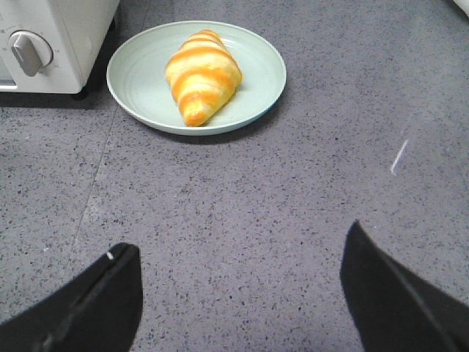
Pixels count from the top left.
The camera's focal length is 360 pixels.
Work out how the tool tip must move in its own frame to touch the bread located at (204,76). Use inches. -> left by 1.3, then up by 1.1, then forward by 11.0
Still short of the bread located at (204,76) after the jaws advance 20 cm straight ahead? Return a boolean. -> true
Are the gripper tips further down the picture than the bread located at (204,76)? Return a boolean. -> true
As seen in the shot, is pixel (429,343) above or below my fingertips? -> below
